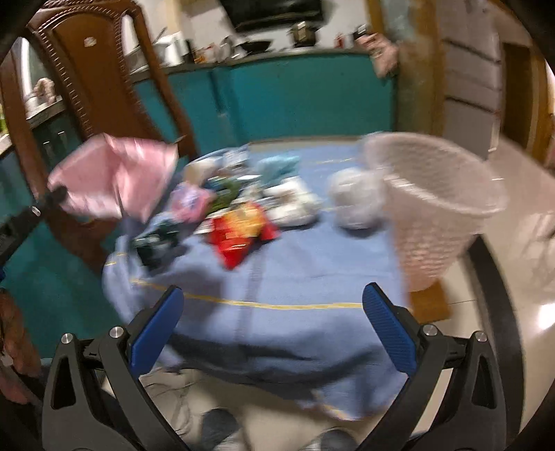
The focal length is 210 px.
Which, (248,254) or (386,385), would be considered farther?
(248,254)

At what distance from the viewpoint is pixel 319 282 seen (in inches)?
8.15

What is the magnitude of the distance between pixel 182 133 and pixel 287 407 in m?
0.752

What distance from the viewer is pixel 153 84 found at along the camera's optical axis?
14.65 inches

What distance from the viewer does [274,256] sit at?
0.821 ft

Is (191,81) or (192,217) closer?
(192,217)

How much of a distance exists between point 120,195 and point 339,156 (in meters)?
0.406

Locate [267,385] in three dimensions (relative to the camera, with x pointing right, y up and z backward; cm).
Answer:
(-1.3, -27.9, -29.5)

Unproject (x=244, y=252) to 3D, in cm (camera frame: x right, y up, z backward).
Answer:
(-3.7, -3.3, -25.6)

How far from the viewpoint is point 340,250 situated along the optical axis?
234 mm

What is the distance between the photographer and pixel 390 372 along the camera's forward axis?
147 millimetres

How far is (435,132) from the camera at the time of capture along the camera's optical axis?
79.2 centimetres

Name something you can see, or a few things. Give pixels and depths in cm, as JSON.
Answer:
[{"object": "red-and-yellow snack bag", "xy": [239, 229], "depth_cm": 25.8}, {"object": "pink bag", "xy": [111, 177], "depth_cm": 13.3}, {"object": "white wad", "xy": [354, 201], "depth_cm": 22.8}, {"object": "dark wrapper", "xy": [156, 246], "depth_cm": 24.9}, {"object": "table", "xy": [295, 271], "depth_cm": 22.6}, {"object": "white woven basket", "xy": [437, 208], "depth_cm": 20.8}]

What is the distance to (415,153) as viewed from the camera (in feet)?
1.261

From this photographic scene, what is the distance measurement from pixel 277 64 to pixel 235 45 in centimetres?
73.3

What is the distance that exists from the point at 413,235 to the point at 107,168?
0.386 m

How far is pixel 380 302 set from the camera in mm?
91

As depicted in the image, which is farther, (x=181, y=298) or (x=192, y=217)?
(x=192, y=217)
